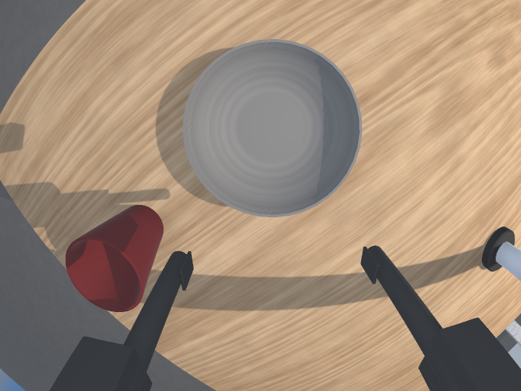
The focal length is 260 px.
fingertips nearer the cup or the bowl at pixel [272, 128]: bowl
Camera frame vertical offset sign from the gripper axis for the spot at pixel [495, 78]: up
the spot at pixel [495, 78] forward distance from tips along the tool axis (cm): 18
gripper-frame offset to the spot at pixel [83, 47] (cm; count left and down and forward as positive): +22, -18, +15
